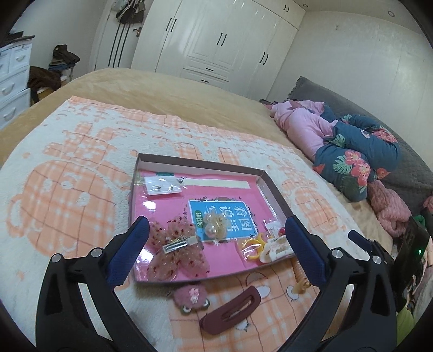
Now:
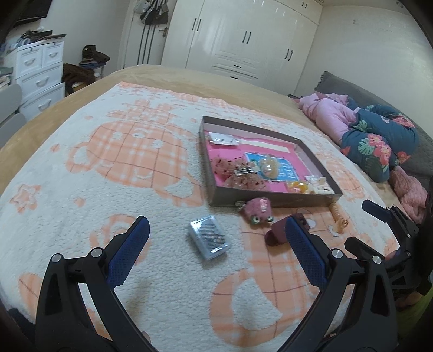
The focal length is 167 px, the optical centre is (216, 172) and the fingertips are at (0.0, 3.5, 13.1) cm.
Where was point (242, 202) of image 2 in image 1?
[171, 288]
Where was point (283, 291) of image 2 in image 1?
out of view
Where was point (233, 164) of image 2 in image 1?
[163, 234]
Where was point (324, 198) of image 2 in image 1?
[282, 260]
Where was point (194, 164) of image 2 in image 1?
[122, 227]
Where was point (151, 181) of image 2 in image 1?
[75, 255]
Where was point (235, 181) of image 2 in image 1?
[163, 261]
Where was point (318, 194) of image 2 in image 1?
[273, 261]
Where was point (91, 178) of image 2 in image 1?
[25, 247]
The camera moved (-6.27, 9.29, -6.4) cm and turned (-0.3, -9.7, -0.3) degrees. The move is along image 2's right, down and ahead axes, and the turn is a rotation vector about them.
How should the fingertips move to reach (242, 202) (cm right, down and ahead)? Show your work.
Match in image 1: (171, 288)
Lens distortion: too large to triangulate
Depth ≈ 22.6 cm
Right of the camera = (x - centre x) · depth / focal length = (242 - 216) · 22.6 / 167 = 3.5 cm
Down from the camera = (y - centre y) · depth / focal length = (202 - 172) · 22.6 / 167 = 4.1 cm
Offset = (right, down, depth) - fingertips = (3.5, 4.1, 22.6) - (0.0, 3.5, 13.1) = (3.5, 0.6, 9.5) cm
If I closed now, would that point be between the fingertips? no
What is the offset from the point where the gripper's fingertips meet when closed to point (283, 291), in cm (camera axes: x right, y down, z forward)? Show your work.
Match in image 1: out of view, so can't triangulate
Depth ≈ 14.6 cm
Right of the camera ≈ 7.8 cm
Down from the camera ≈ 13.9 cm
Offset = (right, down, depth) - fingertips = (7.8, 13.9, 14.6) - (0.0, 3.5, 13.1) = (7.8, 10.4, 1.5) cm
If I closed now, would that point be between the fingertips? no
